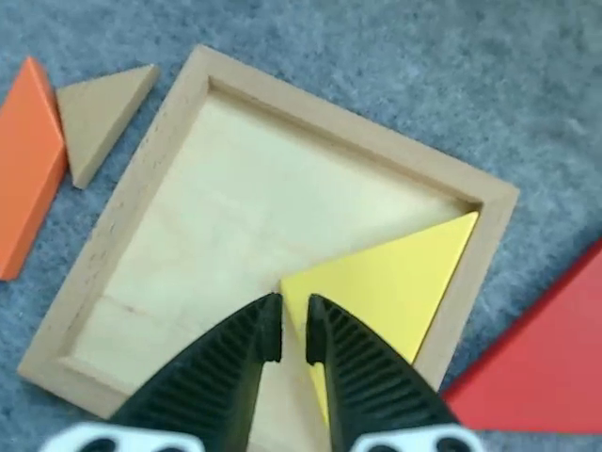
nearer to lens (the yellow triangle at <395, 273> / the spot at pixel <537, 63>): the yellow triangle at <395, 273>
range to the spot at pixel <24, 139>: 0.14 m
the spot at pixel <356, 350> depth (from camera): 0.10 m
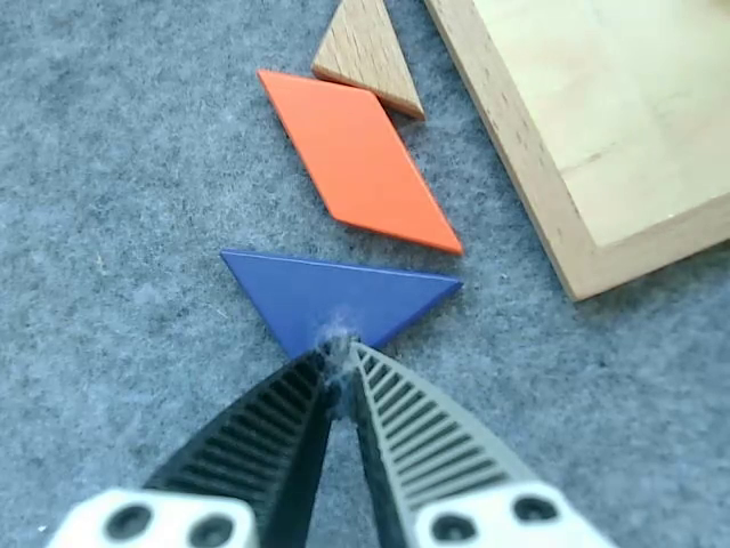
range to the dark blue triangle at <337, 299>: 0.13 m
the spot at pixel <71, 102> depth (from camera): 0.17 m
